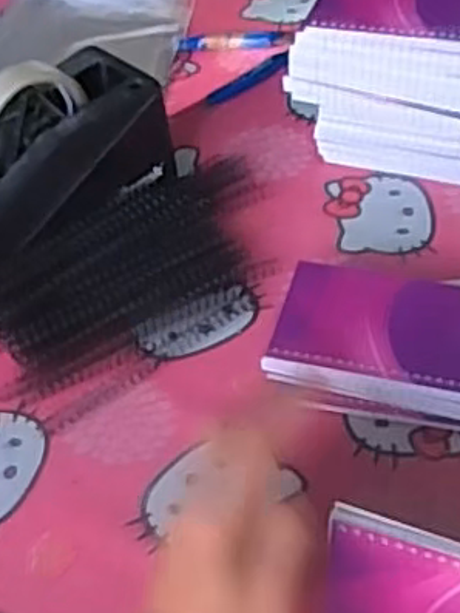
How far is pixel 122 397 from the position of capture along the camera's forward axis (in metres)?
0.555

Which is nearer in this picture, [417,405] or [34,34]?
[417,405]

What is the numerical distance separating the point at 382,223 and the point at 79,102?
0.223m

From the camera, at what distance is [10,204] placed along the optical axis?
57.1 cm

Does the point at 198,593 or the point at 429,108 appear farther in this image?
the point at 429,108

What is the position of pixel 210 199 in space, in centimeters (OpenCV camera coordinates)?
(-1.4, -7.6, 64.8)

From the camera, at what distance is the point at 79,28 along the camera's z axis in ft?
2.729

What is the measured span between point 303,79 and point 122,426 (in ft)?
0.885

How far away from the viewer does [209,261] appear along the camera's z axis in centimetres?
61.0

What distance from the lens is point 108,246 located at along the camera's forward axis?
1.970 feet

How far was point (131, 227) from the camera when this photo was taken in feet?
2.013

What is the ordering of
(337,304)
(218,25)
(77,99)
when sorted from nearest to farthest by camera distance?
1. (337,304)
2. (77,99)
3. (218,25)

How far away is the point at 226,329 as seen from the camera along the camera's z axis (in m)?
0.582

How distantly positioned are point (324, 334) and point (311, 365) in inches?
0.86

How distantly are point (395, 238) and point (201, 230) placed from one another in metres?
0.133

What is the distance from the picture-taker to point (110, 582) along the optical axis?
472 mm

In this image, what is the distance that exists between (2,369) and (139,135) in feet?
0.592

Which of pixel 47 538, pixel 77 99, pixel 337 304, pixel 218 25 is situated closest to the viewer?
pixel 47 538

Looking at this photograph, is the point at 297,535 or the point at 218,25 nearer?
the point at 297,535

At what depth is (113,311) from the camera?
1.915 feet

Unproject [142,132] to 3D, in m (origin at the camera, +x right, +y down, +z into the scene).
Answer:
(-0.059, -0.117, 0.614)

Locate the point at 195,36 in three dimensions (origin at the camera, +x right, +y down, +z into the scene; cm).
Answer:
(-3.0, -23.4, 79.4)

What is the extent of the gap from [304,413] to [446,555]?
0.507ft
